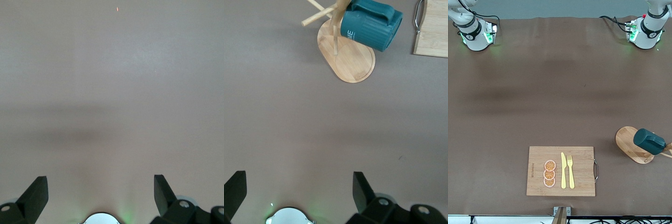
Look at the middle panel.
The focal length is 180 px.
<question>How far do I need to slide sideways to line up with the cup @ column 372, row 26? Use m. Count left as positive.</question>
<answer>-0.124</answer>
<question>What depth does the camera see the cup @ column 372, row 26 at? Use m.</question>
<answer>0.335</answer>
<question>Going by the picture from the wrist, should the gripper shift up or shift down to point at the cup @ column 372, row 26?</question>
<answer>up</answer>
